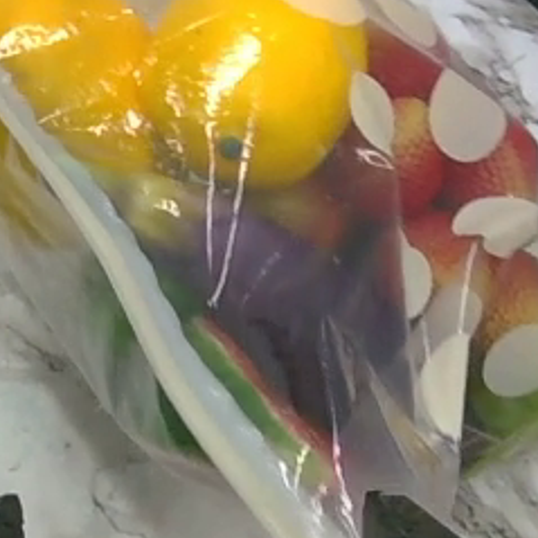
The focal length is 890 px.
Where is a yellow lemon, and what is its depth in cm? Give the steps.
Pixel: (257, 48)
Opposite edges: (161, 22), (351, 111)
Size in the image = sqrt((351 - 161)**2 + (111 - 22)**2) = 210 px
Real size ~ 5.6 cm
Depth = focal length * real size / size in the image = 890 * 5.6 / 210 = 23.7 cm
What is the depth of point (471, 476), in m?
0.343
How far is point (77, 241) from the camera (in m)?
0.221
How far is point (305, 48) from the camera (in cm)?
23.2
